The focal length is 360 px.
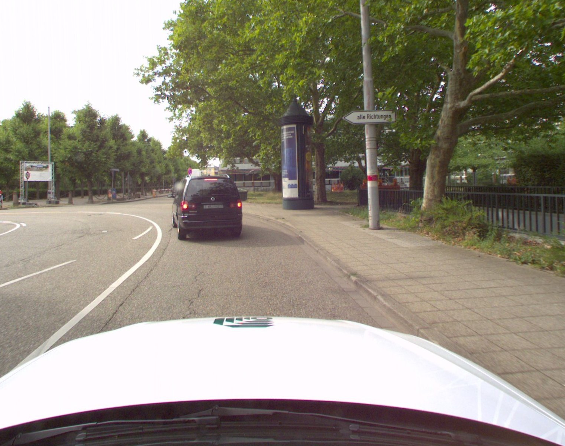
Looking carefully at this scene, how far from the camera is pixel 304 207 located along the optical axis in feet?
56.3

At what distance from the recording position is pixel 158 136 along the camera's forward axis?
220 ft

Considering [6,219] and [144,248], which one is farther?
[6,219]

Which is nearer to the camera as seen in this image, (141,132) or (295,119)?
(295,119)

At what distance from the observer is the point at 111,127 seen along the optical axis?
128ft

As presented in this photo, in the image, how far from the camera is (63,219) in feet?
53.9

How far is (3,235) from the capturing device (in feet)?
36.6

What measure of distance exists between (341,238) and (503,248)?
312cm

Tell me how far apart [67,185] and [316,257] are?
248 feet

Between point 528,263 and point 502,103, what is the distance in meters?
6.42

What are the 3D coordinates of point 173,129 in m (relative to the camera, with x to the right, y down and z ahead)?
(-11.50, -9.68, 35.92)

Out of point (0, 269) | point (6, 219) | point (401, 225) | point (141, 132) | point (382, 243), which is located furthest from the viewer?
point (141, 132)

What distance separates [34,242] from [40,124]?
33.3m

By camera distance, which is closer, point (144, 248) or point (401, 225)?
point (144, 248)

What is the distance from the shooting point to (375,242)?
8138 millimetres

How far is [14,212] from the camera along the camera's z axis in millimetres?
22990

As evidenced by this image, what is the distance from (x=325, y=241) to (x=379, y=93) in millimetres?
7500

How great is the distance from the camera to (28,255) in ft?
24.6

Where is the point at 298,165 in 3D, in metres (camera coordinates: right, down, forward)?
(0.67, -2.69, 16.95)

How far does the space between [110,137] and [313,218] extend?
29015 mm

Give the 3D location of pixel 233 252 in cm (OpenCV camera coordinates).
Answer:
(-111, 62, 793)

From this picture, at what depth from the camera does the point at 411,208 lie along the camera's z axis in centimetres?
969

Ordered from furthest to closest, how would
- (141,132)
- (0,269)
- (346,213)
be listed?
(141,132) → (346,213) → (0,269)
